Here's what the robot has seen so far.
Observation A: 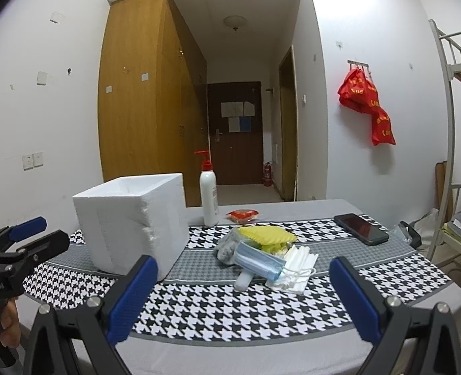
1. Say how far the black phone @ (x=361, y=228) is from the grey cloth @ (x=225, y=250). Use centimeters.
33.5 centimeters
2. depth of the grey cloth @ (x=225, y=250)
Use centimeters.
36.5 centimeters
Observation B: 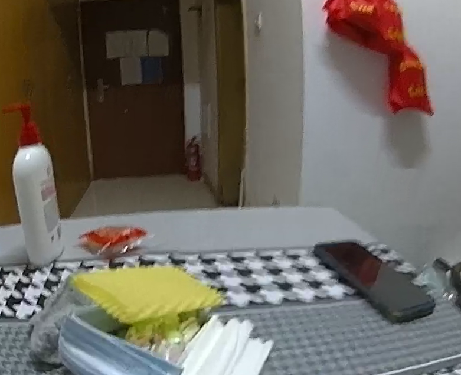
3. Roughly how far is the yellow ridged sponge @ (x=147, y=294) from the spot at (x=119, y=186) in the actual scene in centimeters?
352.9 centimeters
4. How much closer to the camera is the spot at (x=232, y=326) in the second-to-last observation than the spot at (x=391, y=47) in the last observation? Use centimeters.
103.5 centimeters
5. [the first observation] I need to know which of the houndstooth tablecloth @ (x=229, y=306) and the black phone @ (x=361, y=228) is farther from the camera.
the black phone
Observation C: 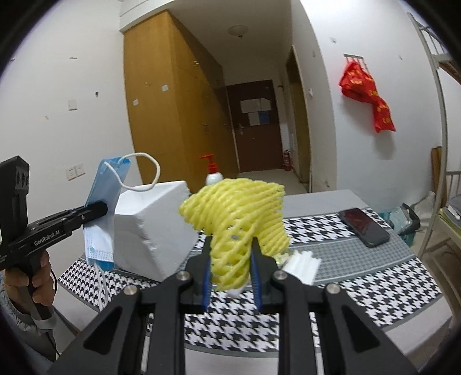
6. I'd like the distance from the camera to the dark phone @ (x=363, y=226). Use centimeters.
33.6 centimeters
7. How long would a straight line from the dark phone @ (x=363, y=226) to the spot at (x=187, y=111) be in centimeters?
169.0 centimeters
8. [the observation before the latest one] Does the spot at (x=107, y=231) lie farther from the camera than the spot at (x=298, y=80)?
no
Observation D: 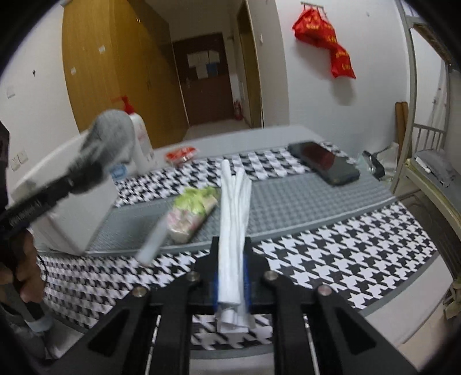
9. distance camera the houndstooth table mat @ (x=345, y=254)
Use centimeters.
16.0 centimeters
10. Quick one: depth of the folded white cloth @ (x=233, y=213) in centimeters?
11.6 centimeters
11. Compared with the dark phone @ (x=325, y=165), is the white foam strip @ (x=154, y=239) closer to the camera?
yes
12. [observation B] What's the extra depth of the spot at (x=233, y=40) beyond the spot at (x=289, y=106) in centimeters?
118.1 centimeters
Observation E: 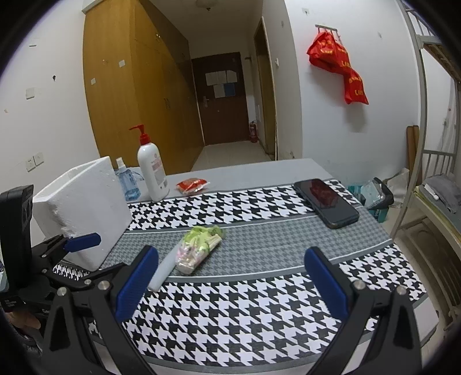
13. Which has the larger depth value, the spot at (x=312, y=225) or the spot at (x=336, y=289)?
the spot at (x=312, y=225)
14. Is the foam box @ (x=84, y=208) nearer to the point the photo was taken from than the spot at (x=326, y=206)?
yes
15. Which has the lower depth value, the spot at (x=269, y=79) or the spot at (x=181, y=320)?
the spot at (x=181, y=320)
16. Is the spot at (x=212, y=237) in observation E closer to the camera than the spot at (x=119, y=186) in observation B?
yes
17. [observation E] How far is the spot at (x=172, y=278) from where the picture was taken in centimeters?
22.7 centimeters
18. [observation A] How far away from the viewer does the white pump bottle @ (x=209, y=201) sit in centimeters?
52.8 centimeters
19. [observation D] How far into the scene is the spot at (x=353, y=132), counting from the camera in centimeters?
125.6 centimeters
